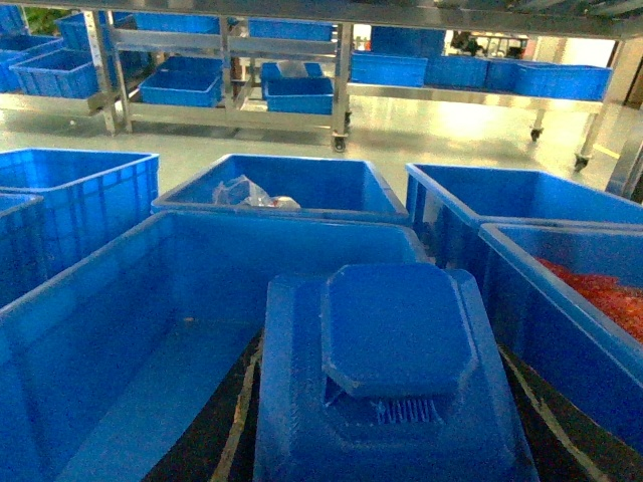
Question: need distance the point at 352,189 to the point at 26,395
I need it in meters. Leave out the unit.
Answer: 0.765

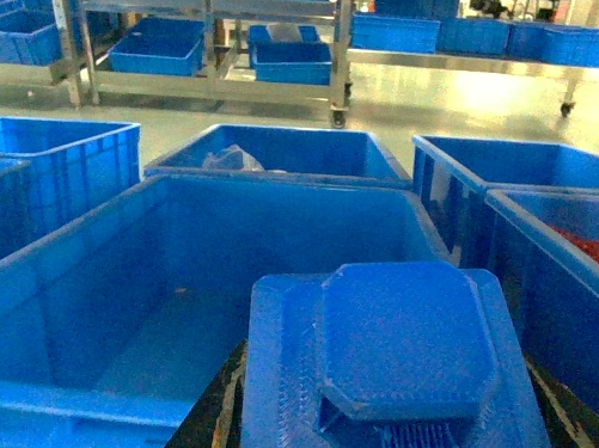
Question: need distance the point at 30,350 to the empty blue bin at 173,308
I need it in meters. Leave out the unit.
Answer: 0.251

